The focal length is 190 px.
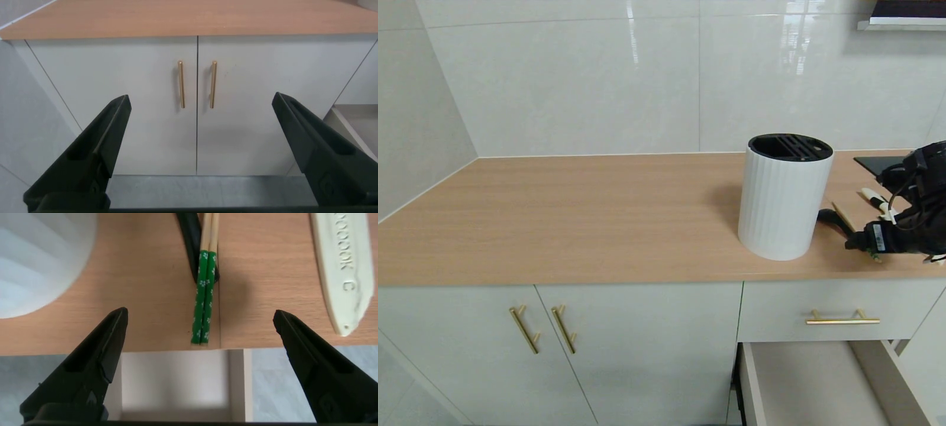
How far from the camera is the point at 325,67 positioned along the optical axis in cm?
44.4

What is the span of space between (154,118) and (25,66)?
327mm

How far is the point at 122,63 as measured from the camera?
0.433 m

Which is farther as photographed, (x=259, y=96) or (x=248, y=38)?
(x=259, y=96)

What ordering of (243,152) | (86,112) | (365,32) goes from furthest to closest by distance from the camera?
1. (243,152)
2. (86,112)
3. (365,32)

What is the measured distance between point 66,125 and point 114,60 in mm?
317

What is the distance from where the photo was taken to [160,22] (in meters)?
0.384

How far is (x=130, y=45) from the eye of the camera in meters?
0.402

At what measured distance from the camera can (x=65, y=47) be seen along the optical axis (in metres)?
0.407

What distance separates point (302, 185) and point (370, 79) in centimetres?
60.4

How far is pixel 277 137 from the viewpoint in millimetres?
637

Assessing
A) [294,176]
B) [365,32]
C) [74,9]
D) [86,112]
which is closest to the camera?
[365,32]

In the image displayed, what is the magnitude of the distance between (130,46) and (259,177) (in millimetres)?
828

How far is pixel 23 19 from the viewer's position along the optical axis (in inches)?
16.31

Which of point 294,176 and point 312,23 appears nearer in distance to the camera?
point 312,23

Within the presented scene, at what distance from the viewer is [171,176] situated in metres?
0.919

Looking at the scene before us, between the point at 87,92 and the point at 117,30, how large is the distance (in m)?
0.206

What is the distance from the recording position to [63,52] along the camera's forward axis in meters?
0.414

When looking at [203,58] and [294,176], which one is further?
[294,176]

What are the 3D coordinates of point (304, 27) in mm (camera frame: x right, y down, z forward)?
(224, -156, 366)

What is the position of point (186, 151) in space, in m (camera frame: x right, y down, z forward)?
(-0.007, 0.149, 0.683)

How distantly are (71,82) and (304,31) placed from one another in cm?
53.4

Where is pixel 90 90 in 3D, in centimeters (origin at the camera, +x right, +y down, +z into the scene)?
(-25.1, -4.7, 49.1)
